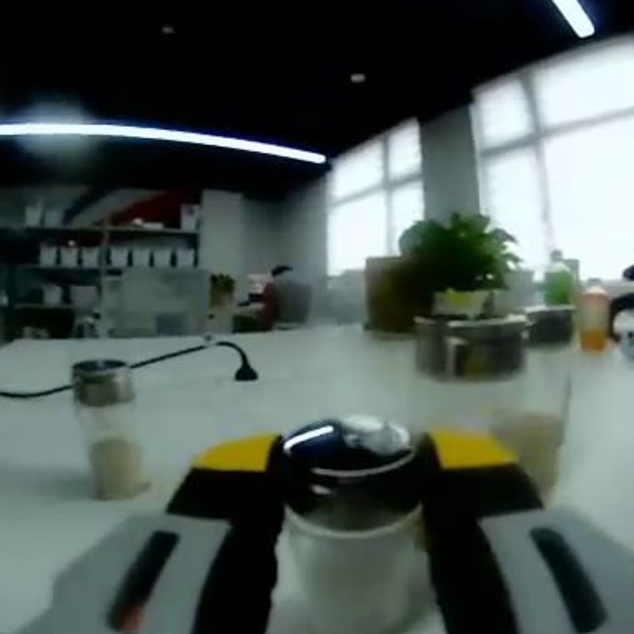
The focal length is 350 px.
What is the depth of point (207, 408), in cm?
35.3
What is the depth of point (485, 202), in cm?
269.5
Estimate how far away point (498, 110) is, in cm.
251.7
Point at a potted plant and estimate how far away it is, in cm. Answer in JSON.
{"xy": [463, 260], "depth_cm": 95.6}
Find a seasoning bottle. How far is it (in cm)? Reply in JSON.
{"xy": [591, 318], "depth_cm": 59.0}
